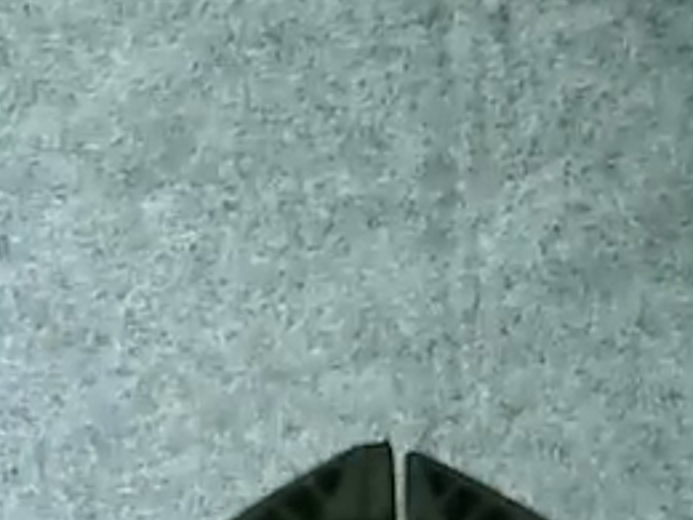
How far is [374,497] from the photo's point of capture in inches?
4.81

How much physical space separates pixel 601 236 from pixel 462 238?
2.7 cm

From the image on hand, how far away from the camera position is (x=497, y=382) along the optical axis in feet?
0.77

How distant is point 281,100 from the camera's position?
0.24 meters

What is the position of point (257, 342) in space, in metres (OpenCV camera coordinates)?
(-0.018, 0.017, 0.249)

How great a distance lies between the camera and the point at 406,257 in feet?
0.79

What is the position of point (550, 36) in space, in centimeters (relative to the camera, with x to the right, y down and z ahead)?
(3.9, -4.3, 22.8)

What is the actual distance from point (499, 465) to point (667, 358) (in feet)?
0.13

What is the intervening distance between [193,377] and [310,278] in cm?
3.3

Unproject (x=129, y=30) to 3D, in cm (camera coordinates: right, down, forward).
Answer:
(-4.4, -4.7, 25.3)

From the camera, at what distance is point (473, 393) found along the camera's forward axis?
0.778 feet

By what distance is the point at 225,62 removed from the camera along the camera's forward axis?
0.25m

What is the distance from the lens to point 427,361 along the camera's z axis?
0.24 metres

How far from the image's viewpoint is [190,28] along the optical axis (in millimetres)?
249

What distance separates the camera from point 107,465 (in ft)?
0.86

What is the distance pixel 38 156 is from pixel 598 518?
13.7cm

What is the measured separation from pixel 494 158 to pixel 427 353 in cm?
4.1

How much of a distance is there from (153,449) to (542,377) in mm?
84
